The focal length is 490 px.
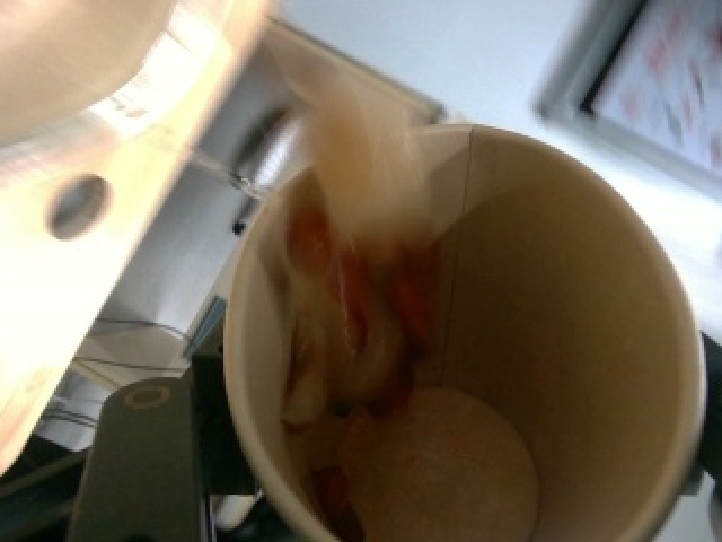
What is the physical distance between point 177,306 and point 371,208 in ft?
7.247

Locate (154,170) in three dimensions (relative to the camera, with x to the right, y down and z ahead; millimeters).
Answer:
(-160, -78, 393)

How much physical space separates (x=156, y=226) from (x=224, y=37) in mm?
1438

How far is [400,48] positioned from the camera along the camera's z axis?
142.9 cm

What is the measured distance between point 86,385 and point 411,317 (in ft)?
6.054

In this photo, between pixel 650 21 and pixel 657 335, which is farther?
pixel 650 21

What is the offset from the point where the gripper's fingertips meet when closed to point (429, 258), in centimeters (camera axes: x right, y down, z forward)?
(0.2, -1.0, 1.9)

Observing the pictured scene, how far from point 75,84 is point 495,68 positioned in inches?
57.27

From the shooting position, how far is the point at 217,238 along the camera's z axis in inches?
85.38

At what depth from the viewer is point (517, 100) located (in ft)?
4.548

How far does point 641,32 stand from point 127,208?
4.864 feet

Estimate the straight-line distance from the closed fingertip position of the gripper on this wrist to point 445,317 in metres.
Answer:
0.040

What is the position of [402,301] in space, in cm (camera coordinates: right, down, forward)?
(1.1, 0.8, 12.7)

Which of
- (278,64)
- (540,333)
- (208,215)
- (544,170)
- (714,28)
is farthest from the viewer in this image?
(208,215)

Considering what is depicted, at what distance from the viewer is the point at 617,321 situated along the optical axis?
88 mm

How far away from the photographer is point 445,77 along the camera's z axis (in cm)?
141.4

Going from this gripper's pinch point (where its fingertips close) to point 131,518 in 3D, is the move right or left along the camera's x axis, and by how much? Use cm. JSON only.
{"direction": "left", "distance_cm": 4.0}

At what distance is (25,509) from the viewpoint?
0.067 m

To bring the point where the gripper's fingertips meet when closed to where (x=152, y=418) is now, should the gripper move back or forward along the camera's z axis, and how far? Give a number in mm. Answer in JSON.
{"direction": "back", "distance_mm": 44}

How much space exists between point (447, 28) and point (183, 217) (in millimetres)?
1109

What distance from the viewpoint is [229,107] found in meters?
1.689

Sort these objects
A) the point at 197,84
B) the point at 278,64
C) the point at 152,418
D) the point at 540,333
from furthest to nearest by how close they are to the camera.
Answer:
the point at 278,64 → the point at 197,84 → the point at 540,333 → the point at 152,418

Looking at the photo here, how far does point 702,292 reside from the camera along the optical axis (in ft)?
4.508

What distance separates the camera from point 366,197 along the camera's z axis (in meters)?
0.101

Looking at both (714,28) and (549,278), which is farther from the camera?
(714,28)

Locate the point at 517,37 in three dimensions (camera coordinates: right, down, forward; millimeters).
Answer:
(454, -675, 1381)

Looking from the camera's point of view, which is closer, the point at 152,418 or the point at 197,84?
the point at 152,418
